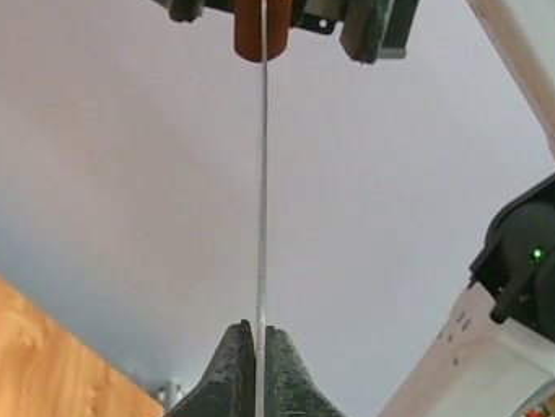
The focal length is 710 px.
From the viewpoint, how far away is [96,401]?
0.609 metres

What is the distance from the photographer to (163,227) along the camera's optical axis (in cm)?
68.9

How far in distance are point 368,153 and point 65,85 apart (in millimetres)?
288

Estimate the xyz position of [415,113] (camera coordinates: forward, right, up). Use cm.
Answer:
(68.1, 13.1, 9.0)

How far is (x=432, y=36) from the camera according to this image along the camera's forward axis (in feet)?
2.142

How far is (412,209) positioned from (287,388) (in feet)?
2.072

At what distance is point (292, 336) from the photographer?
76.3cm

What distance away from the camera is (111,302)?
71.1cm

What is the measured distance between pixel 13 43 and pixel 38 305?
25.5 centimetres

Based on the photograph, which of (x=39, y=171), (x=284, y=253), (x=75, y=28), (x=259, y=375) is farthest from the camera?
(x=284, y=253)

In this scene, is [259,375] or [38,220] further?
[38,220]

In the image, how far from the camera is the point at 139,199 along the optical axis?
674 mm

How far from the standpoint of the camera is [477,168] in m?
0.712

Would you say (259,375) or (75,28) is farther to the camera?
(75,28)

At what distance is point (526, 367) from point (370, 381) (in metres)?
0.419

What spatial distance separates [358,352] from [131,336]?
0.830 ft

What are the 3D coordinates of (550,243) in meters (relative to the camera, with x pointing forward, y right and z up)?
(0.379, 0.147, -0.019)

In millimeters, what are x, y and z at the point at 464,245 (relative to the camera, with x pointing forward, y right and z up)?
(749, 198, -40)

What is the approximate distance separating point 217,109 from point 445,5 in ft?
0.735

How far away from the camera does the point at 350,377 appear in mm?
796

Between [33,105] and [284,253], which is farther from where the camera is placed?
[284,253]

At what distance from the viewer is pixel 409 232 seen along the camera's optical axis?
2.401ft

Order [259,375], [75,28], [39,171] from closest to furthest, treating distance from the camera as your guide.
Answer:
[259,375], [75,28], [39,171]
